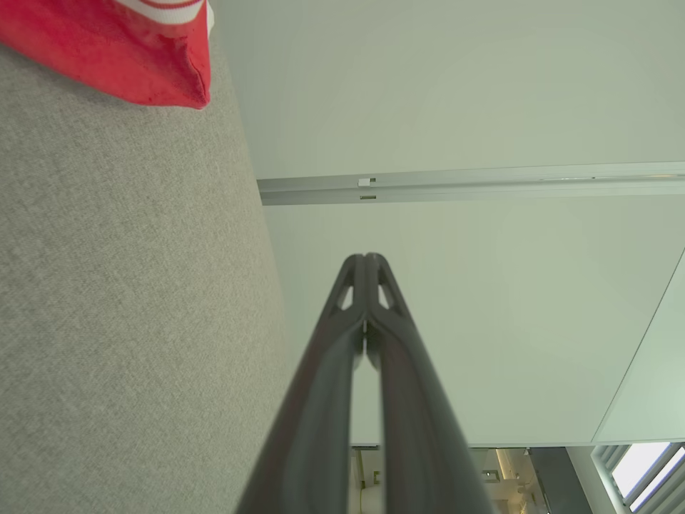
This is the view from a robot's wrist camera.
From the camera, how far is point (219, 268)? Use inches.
11.6
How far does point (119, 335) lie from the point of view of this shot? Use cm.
18.4
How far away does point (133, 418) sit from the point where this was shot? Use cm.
19.3
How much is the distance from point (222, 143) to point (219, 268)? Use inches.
4.4
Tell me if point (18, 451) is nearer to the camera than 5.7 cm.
No
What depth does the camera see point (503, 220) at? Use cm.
67.2
